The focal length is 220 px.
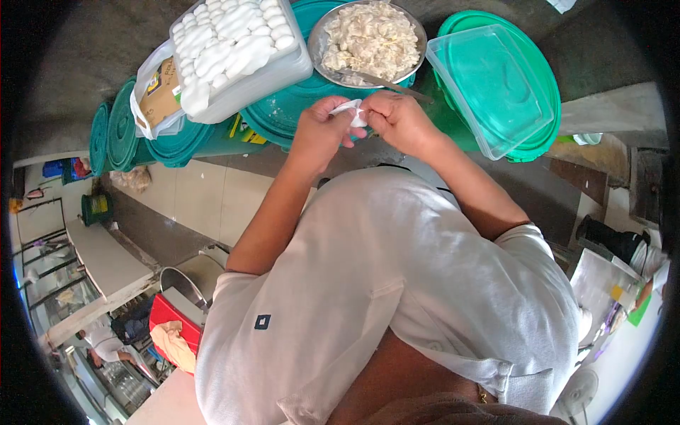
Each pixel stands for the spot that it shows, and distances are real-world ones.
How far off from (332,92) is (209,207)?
1.538m

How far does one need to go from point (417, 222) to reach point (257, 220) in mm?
226

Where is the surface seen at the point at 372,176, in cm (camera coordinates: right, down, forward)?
(4.3, -4.3, 32.5)

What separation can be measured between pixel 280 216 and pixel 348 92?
33.3 centimetres

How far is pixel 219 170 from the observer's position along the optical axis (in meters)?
1.452

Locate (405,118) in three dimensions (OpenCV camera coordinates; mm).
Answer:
(81, -113, 259)

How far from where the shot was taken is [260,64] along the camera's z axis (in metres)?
0.327

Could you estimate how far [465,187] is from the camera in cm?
28.0

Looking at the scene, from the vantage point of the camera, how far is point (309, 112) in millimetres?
282

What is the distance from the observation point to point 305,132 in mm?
279

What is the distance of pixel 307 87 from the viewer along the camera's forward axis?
0.451 metres

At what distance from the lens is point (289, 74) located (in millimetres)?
377

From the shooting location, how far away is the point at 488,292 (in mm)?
149

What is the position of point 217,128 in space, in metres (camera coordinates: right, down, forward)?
(-0.359, -0.217, 0.517)

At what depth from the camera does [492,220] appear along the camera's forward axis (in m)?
0.276
